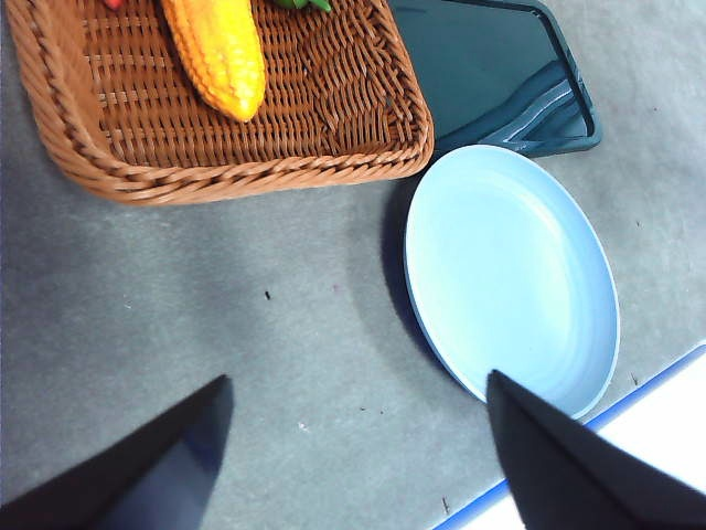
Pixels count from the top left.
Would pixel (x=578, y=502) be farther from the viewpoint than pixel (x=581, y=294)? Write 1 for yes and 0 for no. 0
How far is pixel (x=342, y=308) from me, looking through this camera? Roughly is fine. 0.30 m.
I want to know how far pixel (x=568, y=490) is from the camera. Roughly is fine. 0.08 m.
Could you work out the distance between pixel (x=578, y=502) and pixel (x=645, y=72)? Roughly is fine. 0.68 m.
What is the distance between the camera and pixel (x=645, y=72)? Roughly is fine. 0.62 m.
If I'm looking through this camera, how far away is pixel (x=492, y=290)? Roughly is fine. 0.37 m.
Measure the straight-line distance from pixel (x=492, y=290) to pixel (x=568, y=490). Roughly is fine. 0.29 m.
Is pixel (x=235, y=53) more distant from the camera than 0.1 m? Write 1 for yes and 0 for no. 1
